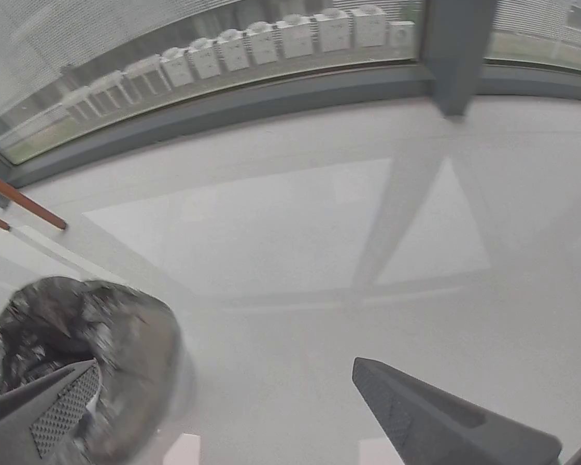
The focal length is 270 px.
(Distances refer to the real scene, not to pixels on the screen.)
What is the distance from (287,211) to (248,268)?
0.433 ft

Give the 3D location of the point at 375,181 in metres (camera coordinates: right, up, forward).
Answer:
(0.166, 0.097, 0.521)

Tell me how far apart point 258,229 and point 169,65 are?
450 millimetres

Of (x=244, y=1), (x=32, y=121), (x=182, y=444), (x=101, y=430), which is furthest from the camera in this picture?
(x=32, y=121)

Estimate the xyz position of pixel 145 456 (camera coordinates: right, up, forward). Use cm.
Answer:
(-22.2, -38.8, 32.7)

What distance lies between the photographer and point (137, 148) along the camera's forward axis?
64.7cm

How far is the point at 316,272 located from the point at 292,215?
11.7 centimetres

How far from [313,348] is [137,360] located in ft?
0.889

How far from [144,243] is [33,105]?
59.5 cm

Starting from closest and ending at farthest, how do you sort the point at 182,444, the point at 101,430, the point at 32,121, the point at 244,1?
the point at 101,430, the point at 182,444, the point at 244,1, the point at 32,121

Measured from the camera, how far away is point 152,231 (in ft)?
1.713

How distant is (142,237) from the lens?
517 millimetres

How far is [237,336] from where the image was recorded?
0.418 m

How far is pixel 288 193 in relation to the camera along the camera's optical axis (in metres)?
0.528

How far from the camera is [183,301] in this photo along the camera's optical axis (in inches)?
17.68

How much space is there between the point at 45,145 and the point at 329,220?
931 mm

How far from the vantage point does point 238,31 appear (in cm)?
50.3

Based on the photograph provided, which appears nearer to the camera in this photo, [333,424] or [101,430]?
[101,430]

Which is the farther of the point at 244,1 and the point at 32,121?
the point at 32,121

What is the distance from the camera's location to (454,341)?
38.4cm

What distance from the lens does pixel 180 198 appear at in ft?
1.814

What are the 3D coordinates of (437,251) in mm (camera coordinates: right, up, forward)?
(253, -31, 449)

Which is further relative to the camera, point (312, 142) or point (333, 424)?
point (312, 142)
